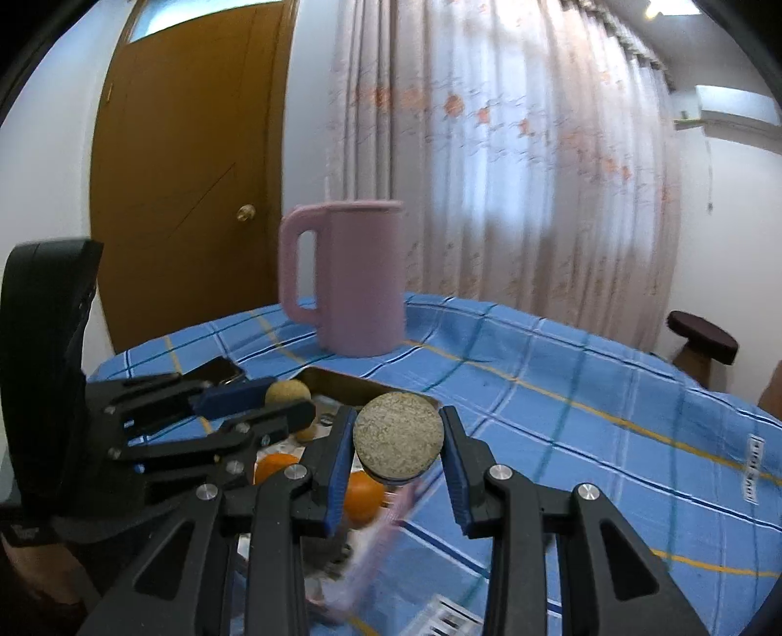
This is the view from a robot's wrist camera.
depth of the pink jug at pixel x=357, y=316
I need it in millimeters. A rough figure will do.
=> It's 405 mm away.
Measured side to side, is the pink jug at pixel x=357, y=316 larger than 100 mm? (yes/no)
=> Yes.
